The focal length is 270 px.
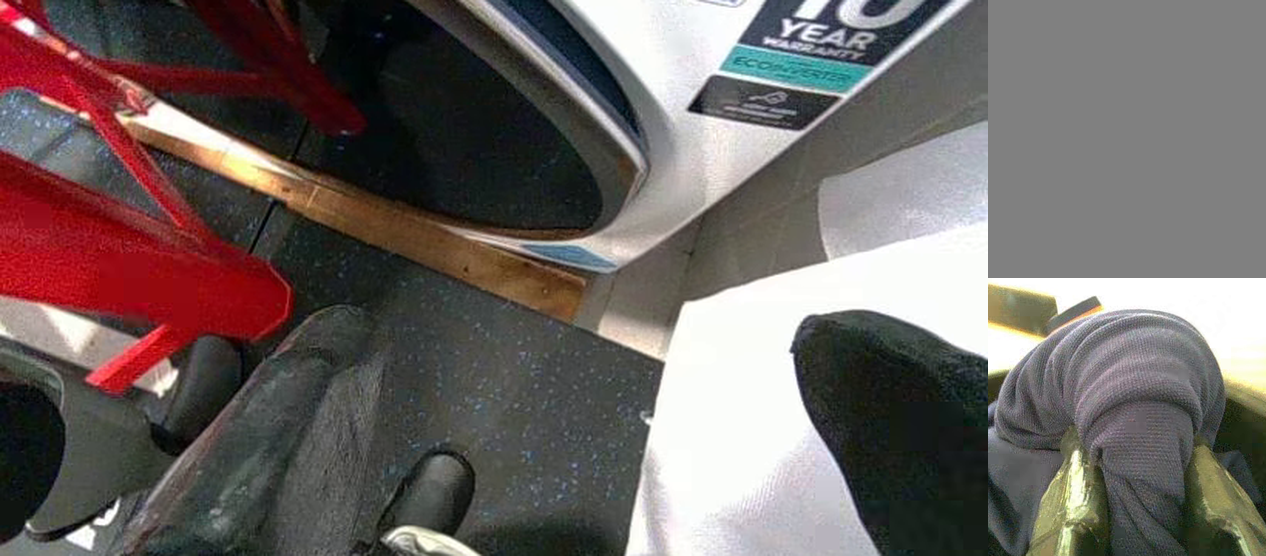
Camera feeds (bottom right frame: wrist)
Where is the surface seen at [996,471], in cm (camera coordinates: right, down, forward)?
(-5.4, 2.3, 10.9)

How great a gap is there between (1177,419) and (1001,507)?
3.60 inches

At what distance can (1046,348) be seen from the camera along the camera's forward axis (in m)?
0.092

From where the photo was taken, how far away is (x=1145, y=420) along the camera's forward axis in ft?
0.188

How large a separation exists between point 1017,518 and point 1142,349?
0.303 ft

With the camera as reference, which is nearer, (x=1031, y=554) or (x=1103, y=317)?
(x=1031, y=554)

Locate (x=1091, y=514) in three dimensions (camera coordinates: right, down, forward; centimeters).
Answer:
(-0.7, 1.9, 5.4)

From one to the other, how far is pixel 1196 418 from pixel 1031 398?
5.9 cm

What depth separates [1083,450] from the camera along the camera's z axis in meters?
0.065

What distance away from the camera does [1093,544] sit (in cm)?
5.4

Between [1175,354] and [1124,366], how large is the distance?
0.044 feet

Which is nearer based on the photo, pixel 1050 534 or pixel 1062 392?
pixel 1050 534

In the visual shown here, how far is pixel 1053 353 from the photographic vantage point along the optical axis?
0.083 meters

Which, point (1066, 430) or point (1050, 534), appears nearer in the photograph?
point (1050, 534)

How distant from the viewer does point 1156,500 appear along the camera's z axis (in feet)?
0.187

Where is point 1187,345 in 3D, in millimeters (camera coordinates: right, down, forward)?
(15, -18, 69)

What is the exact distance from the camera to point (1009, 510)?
0.369ft

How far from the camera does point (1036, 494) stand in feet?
0.346

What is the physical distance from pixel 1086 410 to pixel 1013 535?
3.34 inches

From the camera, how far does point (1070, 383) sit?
74 millimetres
